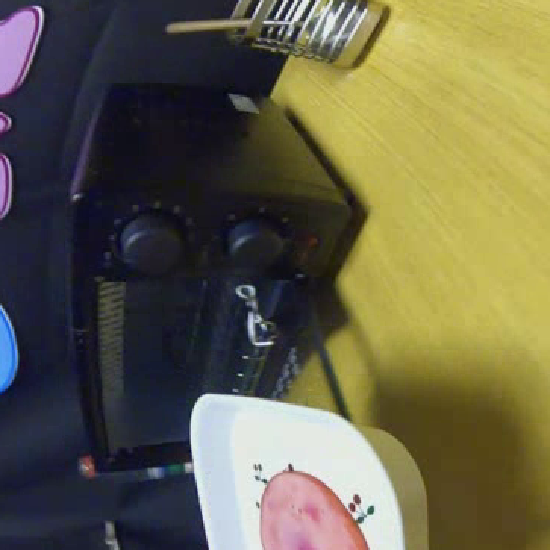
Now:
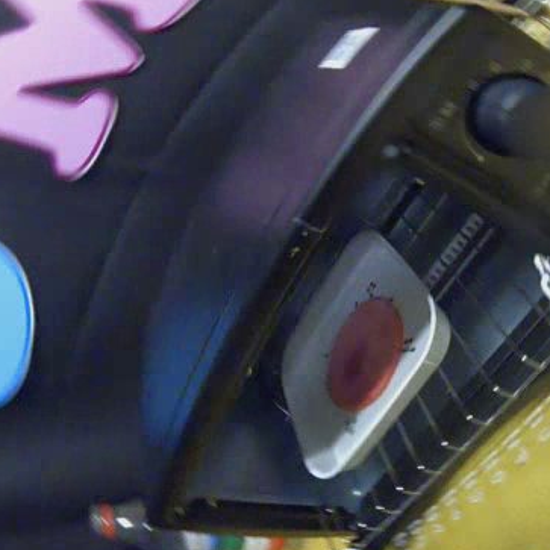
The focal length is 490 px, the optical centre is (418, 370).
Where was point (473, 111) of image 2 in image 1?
[113, 262]
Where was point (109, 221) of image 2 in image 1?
[40, 239]
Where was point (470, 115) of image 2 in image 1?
[114, 264]
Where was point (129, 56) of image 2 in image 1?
out of view
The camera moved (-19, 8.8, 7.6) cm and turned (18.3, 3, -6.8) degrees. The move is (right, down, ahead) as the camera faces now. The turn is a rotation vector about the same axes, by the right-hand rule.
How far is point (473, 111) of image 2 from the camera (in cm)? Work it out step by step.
Match in image 1: (113, 262)
Lens distortion: too large to triangulate
Depth ~ 14.7 cm
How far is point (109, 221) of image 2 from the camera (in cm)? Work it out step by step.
Match in image 1: (40, 239)
Lens distortion: too large to triangulate
Depth ~ 45.9 cm
